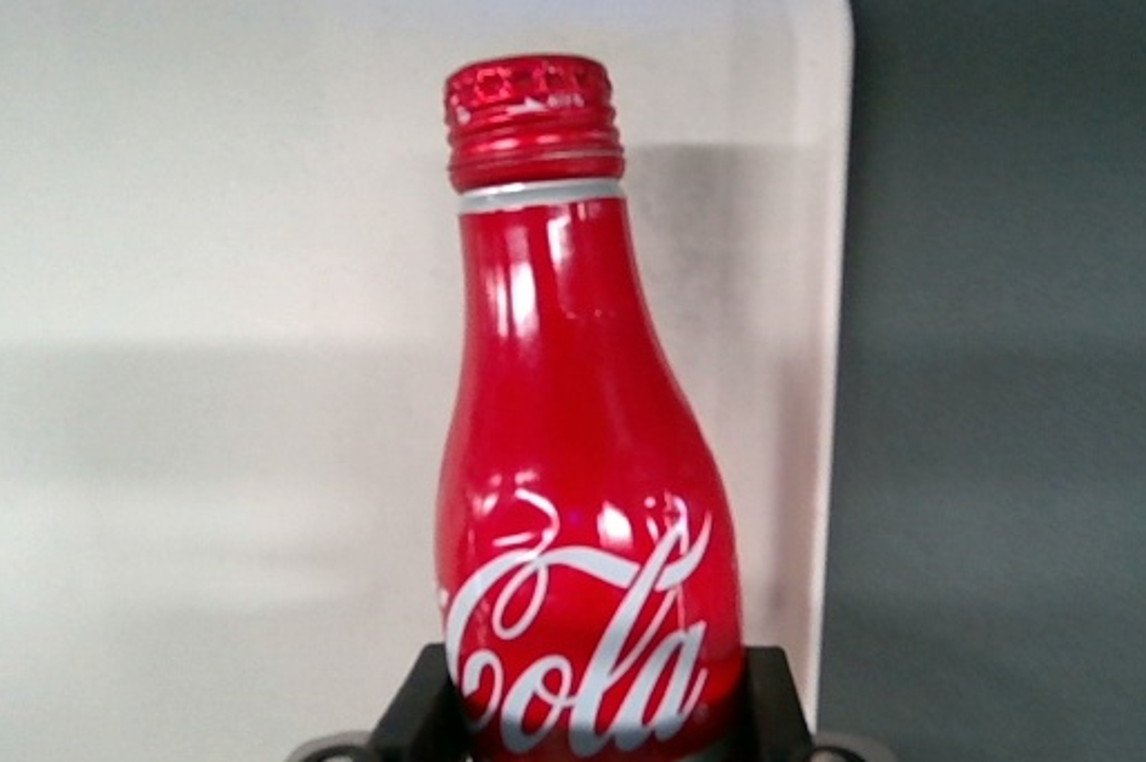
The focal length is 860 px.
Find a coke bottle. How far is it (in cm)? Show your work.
Pixel: (589, 604)
Endpoints: (438, 506), (718, 482)
Span in the image = sqrt((718 - 438)^2 + (506 - 482)^2) = 281 px
Real span: about 4.1 cm
Depth = focal length * real span / span in the image = 860 * 4.1 / 281 = 12.5 cm
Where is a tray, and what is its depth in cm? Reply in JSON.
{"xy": [195, 241], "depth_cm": 19.6}
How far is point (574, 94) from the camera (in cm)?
11.8
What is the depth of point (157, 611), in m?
0.207
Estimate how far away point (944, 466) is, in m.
0.202
